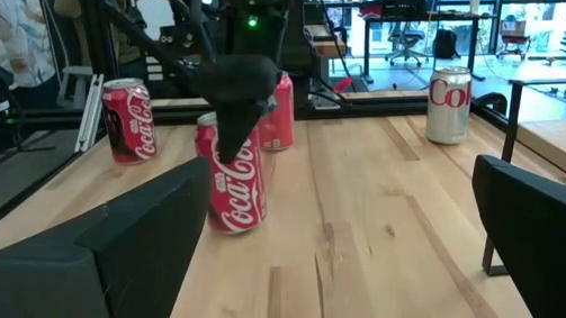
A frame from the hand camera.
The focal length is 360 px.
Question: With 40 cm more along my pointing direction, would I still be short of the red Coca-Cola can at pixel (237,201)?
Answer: No.

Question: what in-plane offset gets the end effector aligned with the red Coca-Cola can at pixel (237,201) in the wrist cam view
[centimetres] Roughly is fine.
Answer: 10 to the left / 17 down

